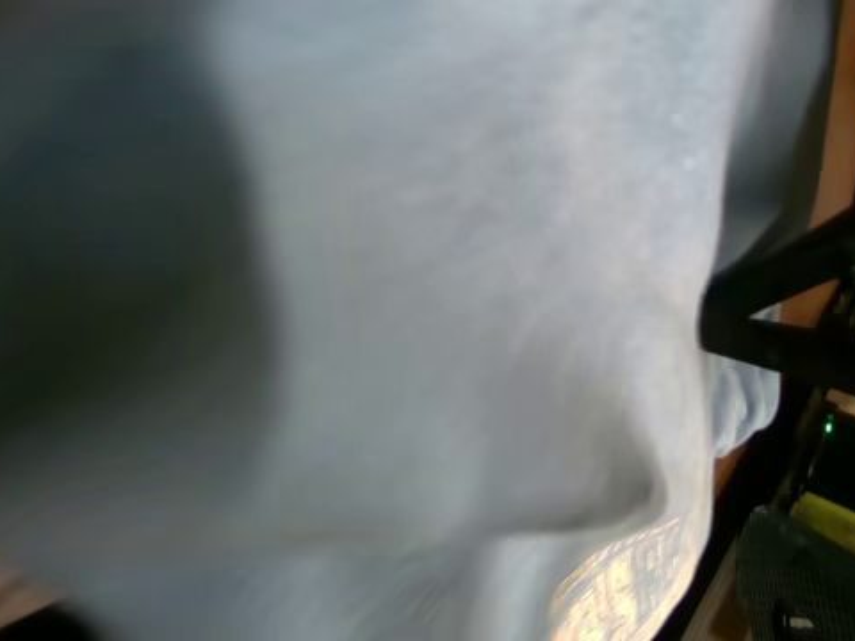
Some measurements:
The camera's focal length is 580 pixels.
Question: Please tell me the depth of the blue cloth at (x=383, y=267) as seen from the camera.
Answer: 4.0 inches.

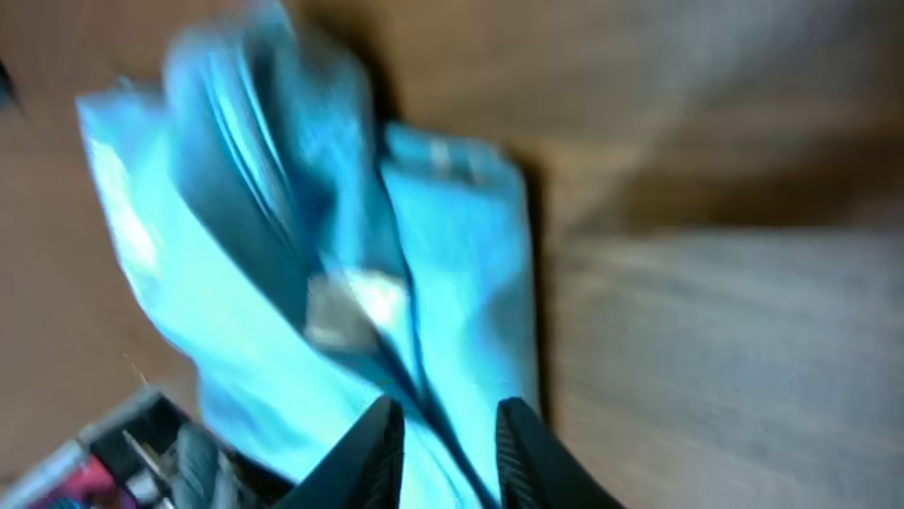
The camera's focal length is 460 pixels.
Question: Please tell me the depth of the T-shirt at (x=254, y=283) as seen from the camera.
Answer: 5.8 inches.

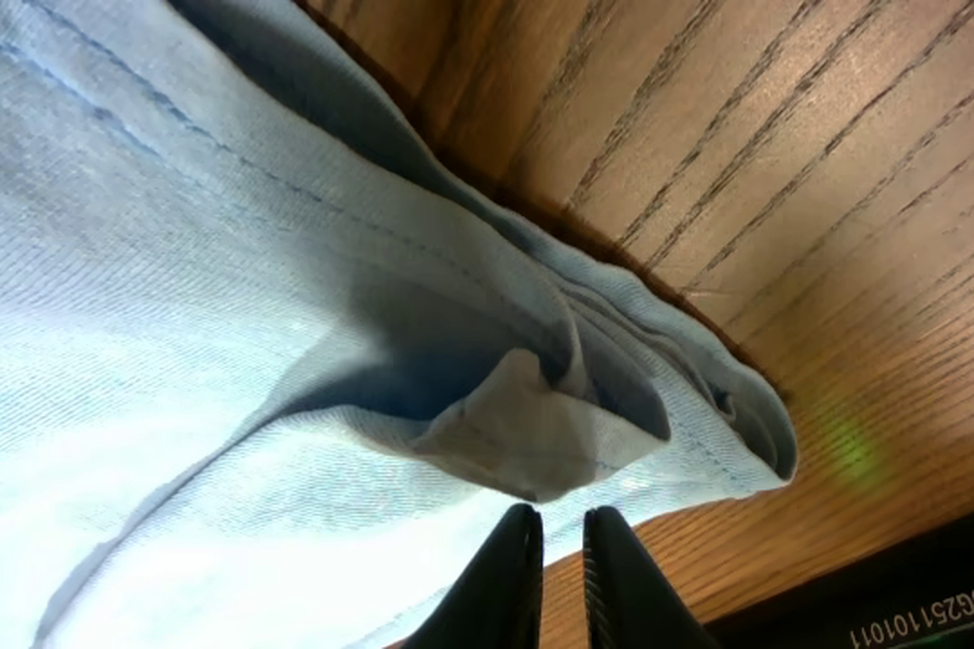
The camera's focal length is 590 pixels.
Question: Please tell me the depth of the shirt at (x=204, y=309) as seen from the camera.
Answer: 4.0 inches.

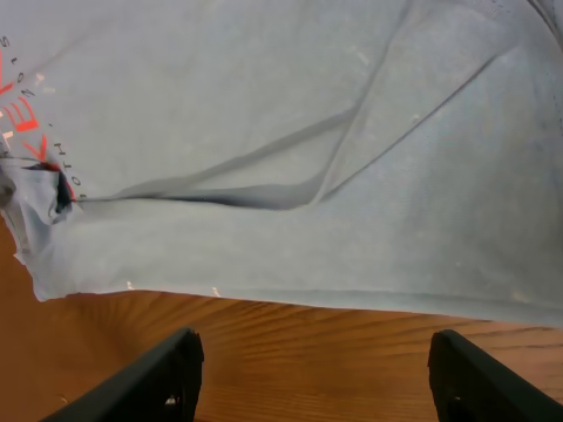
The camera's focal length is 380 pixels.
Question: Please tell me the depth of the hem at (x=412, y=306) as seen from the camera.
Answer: 8.7 inches.

